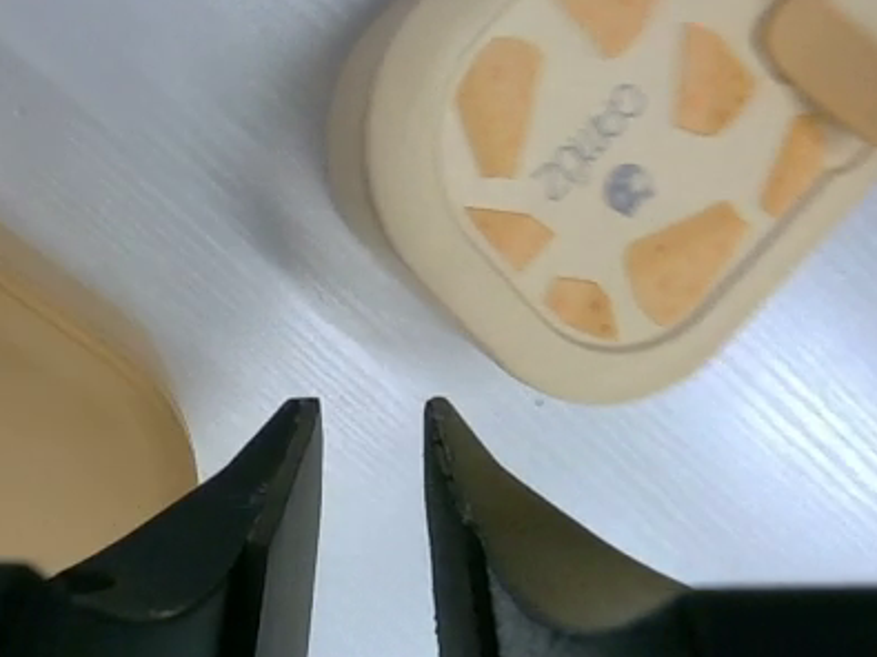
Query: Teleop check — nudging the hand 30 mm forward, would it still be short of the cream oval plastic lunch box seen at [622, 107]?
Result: Yes.
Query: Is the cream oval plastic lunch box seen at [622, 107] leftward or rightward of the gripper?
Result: Right.
